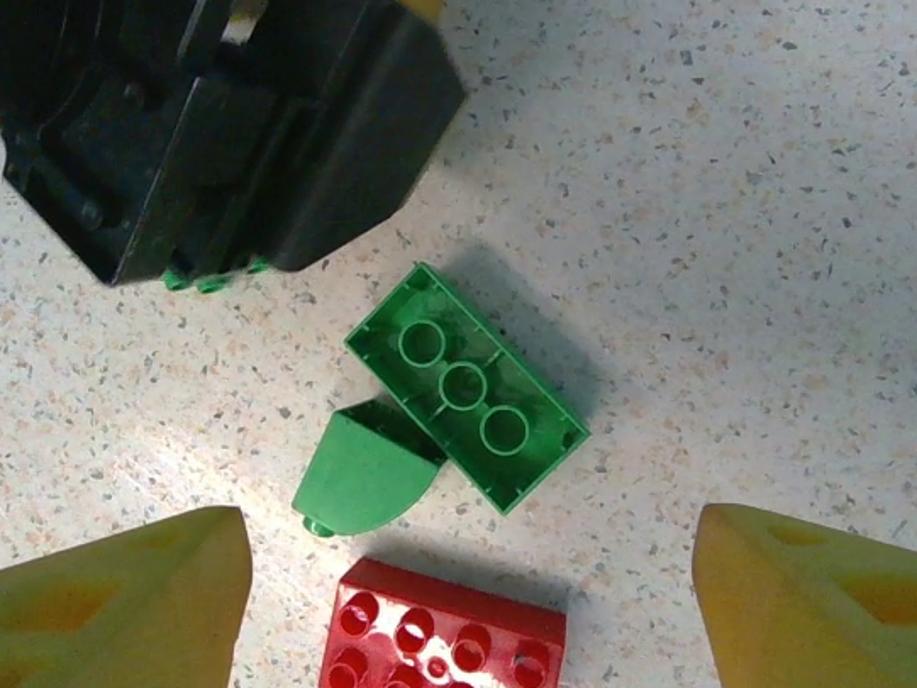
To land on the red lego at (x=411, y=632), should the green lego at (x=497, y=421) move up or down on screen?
down
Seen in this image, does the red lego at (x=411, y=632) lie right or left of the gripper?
left
